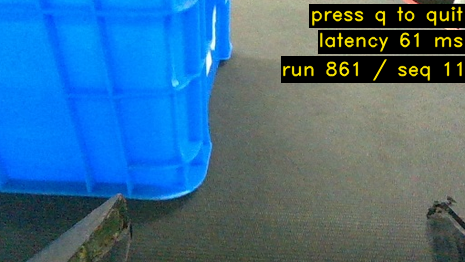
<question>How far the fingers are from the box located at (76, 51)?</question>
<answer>About 16.1 centimetres from the box located at (76, 51).</answer>
